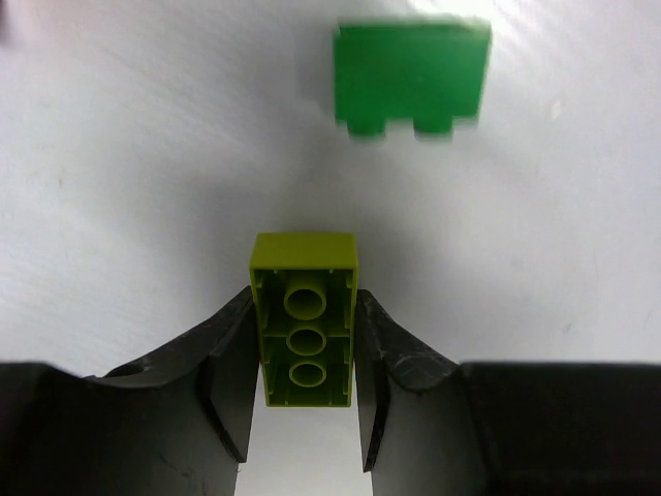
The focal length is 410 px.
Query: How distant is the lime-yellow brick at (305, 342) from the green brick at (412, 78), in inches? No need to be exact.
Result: About 3 inches, straight-line.
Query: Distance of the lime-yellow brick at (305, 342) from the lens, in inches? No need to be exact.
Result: It's 5 inches away.
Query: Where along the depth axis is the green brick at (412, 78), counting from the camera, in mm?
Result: Somewhere near 84 millimeters.
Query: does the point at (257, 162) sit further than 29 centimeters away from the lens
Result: No.
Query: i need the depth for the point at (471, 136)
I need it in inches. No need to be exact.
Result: Roughly 5 inches.
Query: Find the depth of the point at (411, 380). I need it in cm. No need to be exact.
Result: Around 7 centimeters.
